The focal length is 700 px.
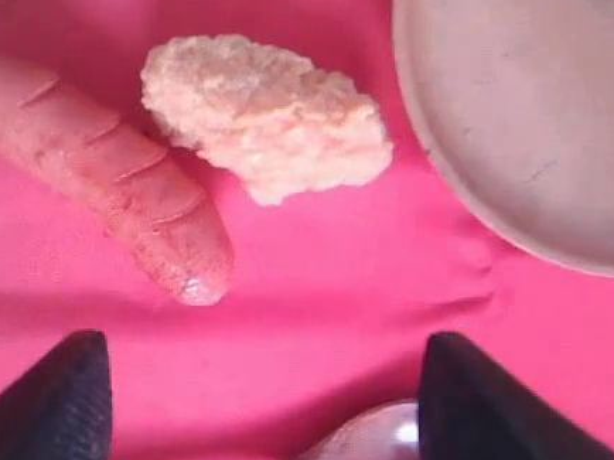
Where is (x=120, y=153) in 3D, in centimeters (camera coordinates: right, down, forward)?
(-4.6, -1.9, 16.8)

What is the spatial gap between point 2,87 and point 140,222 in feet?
0.148

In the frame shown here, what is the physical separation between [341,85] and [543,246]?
7.8cm

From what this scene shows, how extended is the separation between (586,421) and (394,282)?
3.07 inches

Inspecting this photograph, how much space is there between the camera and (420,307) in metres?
0.221

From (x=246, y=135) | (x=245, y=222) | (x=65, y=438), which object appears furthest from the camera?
(x=245, y=222)

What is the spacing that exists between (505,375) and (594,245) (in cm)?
13.0

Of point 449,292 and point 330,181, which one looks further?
point 449,292

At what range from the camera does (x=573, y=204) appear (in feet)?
0.720

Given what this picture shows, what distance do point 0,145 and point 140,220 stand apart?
3.7 cm

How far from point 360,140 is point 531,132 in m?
0.057

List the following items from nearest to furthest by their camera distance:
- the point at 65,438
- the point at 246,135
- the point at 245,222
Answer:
1. the point at 65,438
2. the point at 246,135
3. the point at 245,222

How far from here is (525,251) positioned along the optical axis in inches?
8.81

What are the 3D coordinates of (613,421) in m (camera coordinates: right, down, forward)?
(0.098, 0.061, 0.236)

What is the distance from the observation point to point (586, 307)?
230 mm

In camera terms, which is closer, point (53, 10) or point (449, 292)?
point (53, 10)

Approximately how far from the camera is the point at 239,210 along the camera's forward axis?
207 mm

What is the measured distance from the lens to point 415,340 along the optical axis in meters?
0.222

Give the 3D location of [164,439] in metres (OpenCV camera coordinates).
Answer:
(-0.043, 0.063, 0.212)

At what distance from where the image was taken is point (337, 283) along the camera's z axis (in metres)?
0.216

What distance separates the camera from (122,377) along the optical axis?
0.680 feet

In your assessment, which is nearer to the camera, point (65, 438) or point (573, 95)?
point (65, 438)

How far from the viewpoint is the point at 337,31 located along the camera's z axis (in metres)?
0.208
